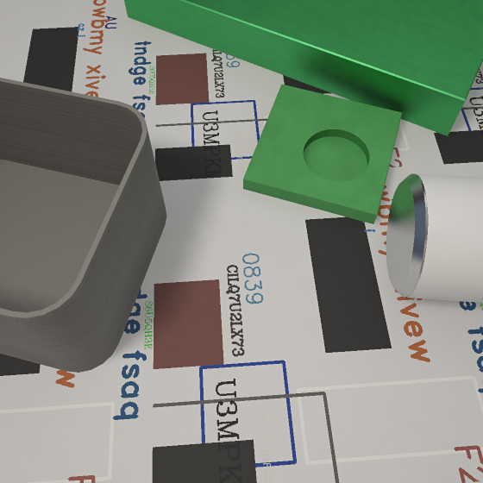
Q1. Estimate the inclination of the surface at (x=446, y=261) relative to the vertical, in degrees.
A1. 39

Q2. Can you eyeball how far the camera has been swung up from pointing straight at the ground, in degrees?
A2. 30

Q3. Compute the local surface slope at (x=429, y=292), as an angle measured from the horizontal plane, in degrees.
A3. 88

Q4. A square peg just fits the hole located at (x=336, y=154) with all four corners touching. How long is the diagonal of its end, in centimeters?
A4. 4.2

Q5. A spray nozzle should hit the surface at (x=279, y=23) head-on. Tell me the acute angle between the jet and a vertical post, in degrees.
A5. 0

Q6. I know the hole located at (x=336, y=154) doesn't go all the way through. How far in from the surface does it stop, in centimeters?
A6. 0.7

